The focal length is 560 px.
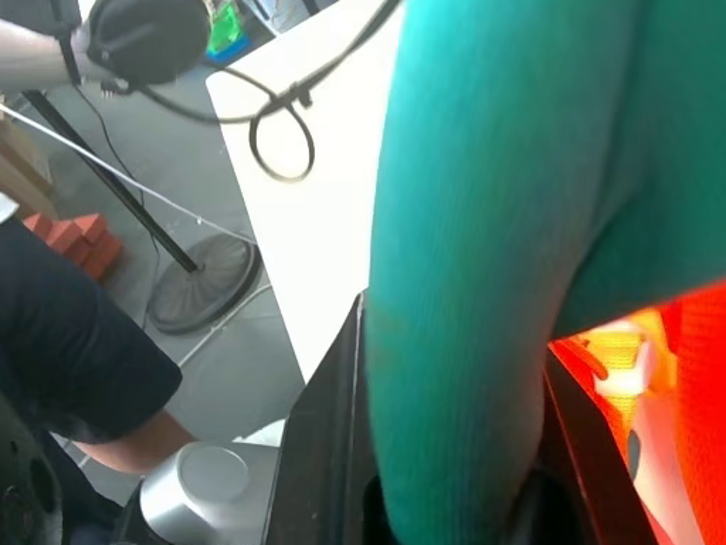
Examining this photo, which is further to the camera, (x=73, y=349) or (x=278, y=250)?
(x=73, y=349)

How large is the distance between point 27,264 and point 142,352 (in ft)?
0.583

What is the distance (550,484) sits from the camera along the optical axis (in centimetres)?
6.0

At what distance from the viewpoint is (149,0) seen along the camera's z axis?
0.938 feet

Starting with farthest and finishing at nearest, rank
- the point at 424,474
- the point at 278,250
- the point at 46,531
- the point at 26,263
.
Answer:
1. the point at 26,263
2. the point at 278,250
3. the point at 46,531
4. the point at 424,474

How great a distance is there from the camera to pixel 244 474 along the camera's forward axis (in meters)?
0.416

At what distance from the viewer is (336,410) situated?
0.225 ft

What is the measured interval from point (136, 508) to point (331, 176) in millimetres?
293

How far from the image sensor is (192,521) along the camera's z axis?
37.3cm

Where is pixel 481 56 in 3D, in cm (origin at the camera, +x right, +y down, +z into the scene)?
(1.1, -1.9, 4.9)

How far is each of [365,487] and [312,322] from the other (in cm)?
31.4

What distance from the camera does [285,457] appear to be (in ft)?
0.215

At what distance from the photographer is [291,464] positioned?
2.52 inches

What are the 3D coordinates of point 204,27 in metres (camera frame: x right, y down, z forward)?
(-0.085, -0.131, 0.302)

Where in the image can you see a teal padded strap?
(496,215)

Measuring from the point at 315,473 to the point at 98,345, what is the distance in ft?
2.269

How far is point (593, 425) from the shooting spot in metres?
0.067

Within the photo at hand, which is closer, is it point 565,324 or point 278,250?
point 565,324
